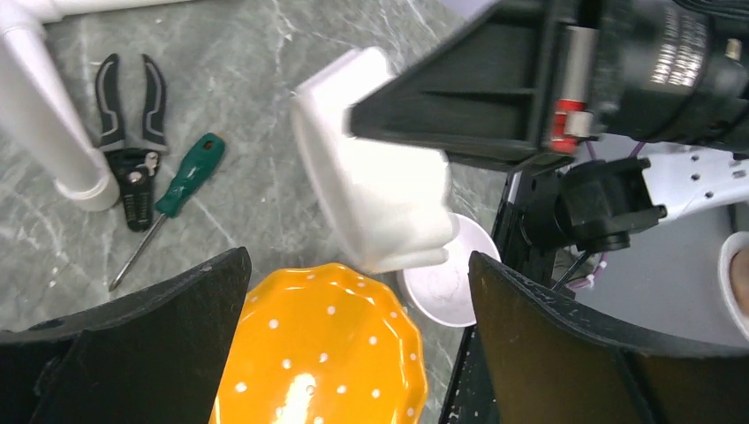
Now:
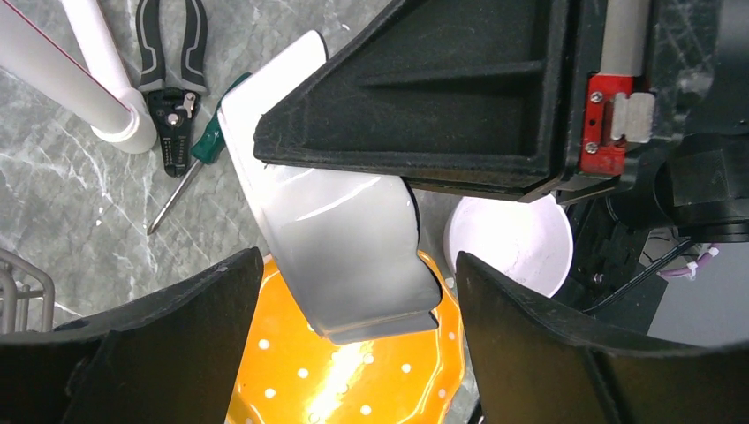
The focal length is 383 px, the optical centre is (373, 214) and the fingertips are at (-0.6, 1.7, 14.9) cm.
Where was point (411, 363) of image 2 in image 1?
[379, 388]
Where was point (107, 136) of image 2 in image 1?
[73, 192]
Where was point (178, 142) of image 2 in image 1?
[141, 198]
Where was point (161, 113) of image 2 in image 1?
[122, 172]
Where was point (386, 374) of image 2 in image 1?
[358, 401]
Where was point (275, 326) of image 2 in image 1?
[252, 368]
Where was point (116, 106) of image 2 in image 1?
[86, 161]
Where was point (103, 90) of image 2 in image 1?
[77, 145]
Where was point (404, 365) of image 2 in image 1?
[373, 390]
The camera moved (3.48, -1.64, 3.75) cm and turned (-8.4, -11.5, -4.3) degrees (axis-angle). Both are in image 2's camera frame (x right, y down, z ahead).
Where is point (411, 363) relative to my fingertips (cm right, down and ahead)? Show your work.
Same point in image 1: (379, 388)
Lens distortion: small
Without the rotation = (379, 388) rotated by (8.4, 11.5, 4.3) degrees = (444, 329)
Shift in y = 329 - 363 = -34 px
Pixels from centre = 329 - 214 = 115 px
Depth = (focal length × move down - pixels from centre × move ahead) / shift = (383 × (-1.64) - 115 × 3.75) / (-34) = (-628.12 - 431.25) / (-34) = -1059.37 / (-34) = 31.2 cm
Right of the camera = (x - centre x) × depth / focal length = (411 - 373) × 31.2 / 383 = 3.1 cm
Down from the camera = (y - centre y) × depth / focal length = (363 - 214) × 31.2 / 383 = 12.1 cm
From the fingertips = (right, down, depth) - fingertips = (3.1, 12.1, 31.2) - (-0.6, 1.7, 14.9) = (3.7, 10.4, 16.3) cm
Would the fingertips close on that exact spot? no
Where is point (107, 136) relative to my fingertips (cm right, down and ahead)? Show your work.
Same point in image 1: (73, 192)
Lens distortion: small
Without the rotation = (73, 192) rotated by (8.4, 11.5, 4.3) degrees = (181, 123)
Shift in x = 181 - 107 = 74 px
Pixels from centre = 181 - 373 = -192 px
Depth = (focal length × move right - pixels from centre × move ahead) / shift = (383 × 3.48 - (-192) × 3.75) / 74 = (1332.84 - (-720)) / 74 = 2052.84 / 74 = 27.7 cm
Right of the camera ≈ -19.5 cm
Down from the camera ≈ -5.7 cm
From the fingertips = (right, down, depth) - fingertips = (-19.5, -5.7, 27.7) - (-0.6, 1.7, 14.9) = (-18.9, -7.4, 12.8) cm
Would the fingertips close on that exact spot? no
